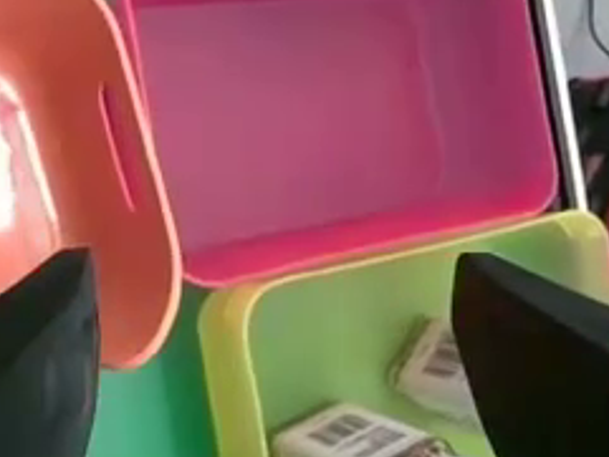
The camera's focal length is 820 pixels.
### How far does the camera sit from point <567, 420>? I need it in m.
Approx. 0.084 m.

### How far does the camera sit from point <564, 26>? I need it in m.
Approx. 1.672 m.

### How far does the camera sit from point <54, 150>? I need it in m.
Approx. 0.328 m.

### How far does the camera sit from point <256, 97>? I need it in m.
Approx. 0.378 m.

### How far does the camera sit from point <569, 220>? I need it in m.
Approx. 0.388 m.

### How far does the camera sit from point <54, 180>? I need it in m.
Approx. 0.331 m.

